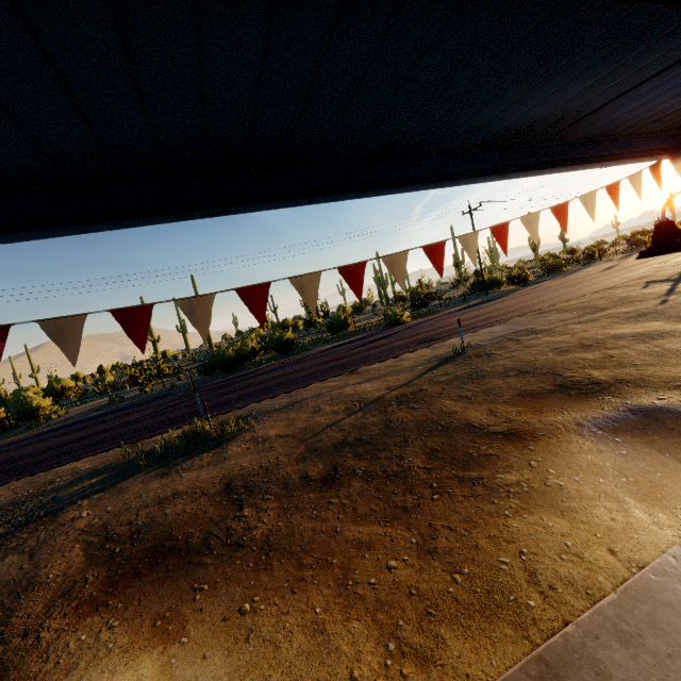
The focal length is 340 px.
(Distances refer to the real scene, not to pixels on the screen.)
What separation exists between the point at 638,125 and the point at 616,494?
471 centimetres

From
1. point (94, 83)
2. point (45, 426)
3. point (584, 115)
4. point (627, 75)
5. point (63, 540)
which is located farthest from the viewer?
point (45, 426)

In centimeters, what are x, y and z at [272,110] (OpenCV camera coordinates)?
(-46, -157, 231)

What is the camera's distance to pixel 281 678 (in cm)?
279

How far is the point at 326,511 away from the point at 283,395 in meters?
6.98

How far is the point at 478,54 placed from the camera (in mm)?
2244

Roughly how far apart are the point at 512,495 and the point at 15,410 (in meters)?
24.6

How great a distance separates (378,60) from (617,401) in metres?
6.79

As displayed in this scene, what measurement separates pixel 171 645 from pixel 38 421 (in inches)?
843

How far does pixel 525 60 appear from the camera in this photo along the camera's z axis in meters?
2.43

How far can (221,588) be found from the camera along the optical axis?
12.7ft

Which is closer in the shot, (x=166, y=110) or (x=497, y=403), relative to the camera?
(x=166, y=110)

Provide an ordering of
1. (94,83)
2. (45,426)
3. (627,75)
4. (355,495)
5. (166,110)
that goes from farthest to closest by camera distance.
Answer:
1. (45,426)
2. (355,495)
3. (627,75)
4. (166,110)
5. (94,83)

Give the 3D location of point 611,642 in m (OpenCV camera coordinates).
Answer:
(1.90, 2.11, 2.38)

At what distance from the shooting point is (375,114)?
2676 millimetres

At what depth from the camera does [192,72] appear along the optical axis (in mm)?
1826

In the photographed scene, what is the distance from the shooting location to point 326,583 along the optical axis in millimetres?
3648

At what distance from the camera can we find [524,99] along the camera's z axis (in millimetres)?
3014

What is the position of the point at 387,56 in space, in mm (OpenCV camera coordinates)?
(287, -1716, 2061)

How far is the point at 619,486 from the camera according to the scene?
4105 millimetres

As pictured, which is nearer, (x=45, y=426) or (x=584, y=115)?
(x=584, y=115)

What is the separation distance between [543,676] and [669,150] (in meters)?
7.03

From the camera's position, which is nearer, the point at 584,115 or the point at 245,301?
the point at 245,301
